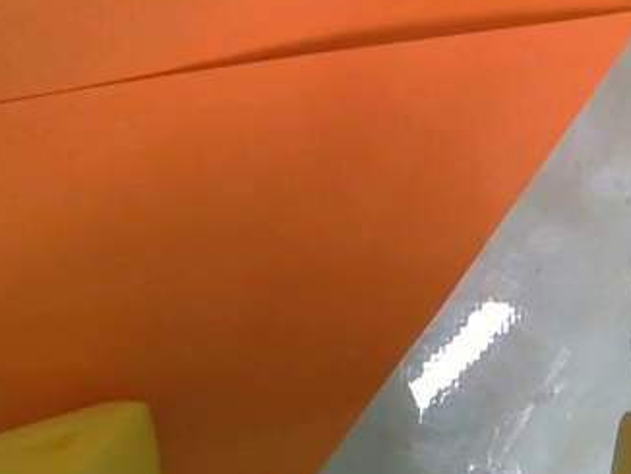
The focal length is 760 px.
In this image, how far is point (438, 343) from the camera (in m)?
0.12

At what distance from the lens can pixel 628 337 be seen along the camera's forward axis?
131mm

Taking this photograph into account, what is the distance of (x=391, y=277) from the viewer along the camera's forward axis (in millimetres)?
109

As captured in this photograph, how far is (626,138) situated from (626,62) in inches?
0.55

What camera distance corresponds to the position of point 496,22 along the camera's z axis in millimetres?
112

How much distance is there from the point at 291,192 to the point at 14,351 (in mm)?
39

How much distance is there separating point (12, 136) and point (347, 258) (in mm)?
45

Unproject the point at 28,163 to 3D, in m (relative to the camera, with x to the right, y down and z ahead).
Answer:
(-0.034, -0.009, 0.094)

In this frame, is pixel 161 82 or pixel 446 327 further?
pixel 446 327

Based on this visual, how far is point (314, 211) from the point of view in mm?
105

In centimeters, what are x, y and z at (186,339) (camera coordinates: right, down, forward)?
(-1.6, 1.3, 10.1)

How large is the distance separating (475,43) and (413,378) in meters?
0.05

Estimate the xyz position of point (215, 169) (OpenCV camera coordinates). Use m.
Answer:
(-0.013, -0.009, 0.101)

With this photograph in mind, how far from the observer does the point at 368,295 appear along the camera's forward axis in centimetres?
10.8

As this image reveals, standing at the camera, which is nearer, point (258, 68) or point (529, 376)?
point (258, 68)

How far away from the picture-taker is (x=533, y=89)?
0.11 meters

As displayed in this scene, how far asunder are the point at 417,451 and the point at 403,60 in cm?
5.8

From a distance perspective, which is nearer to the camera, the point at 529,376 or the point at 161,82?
the point at 161,82

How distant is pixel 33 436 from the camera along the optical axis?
8.5cm

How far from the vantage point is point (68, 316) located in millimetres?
97
